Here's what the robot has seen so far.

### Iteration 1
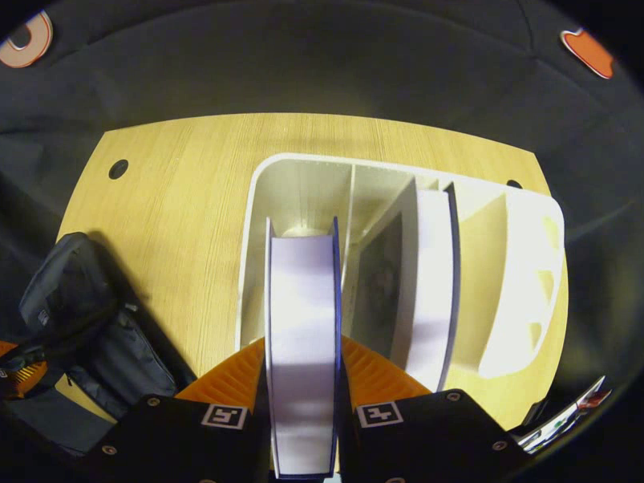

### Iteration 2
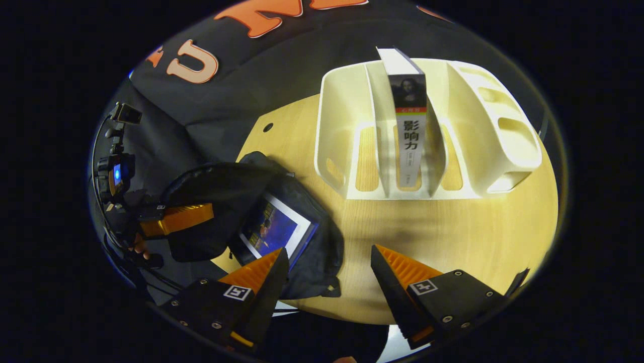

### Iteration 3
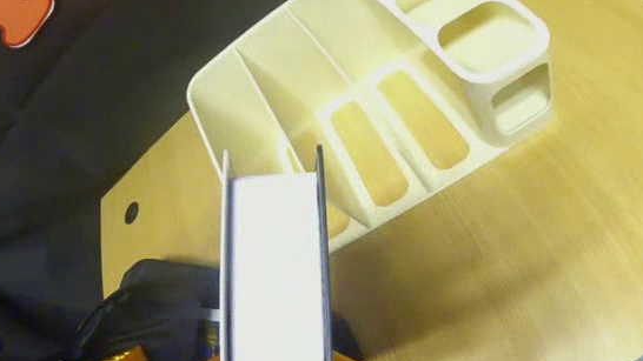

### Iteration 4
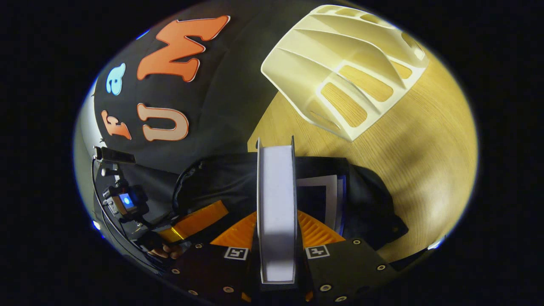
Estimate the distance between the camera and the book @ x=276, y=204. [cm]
The book @ x=276, y=204 sits about 11.5 centimeters away.

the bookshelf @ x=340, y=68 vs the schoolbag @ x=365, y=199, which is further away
My answer is the bookshelf.

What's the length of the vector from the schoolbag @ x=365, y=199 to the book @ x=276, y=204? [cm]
My estimate is 15.3 centimeters.

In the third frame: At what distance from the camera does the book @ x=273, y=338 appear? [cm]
Its depth is about 11.0 centimeters.

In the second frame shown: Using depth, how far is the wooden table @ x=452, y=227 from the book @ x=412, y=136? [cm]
Around 18.3 centimeters.

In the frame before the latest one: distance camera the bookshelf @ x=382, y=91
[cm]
Looks like 49.6 centimeters.

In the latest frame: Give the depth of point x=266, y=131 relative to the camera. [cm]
Point x=266, y=131 sits about 61.8 centimeters away.

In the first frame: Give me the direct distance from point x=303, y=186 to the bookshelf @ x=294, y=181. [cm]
Looks like 1.6 centimeters.

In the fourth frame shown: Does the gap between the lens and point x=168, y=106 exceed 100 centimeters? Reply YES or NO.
NO

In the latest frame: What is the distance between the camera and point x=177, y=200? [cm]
It's about 16.3 centimeters away.

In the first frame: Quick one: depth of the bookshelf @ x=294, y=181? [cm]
25.7 centimeters.

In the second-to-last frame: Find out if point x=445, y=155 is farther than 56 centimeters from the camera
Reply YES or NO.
NO

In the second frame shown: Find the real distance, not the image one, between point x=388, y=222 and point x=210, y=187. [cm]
Best guess: 28.0 centimeters.

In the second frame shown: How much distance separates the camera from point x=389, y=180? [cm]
Looks like 28.5 centimeters.

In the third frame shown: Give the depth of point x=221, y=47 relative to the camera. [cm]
About 63.3 centimeters.

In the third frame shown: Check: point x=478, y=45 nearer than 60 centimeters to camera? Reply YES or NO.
YES

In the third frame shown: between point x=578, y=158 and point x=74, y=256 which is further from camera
The farther one is point x=74, y=256.

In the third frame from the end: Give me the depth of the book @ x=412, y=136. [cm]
Maybe 14.5 centimeters.

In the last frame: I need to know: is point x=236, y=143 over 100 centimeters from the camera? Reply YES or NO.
NO

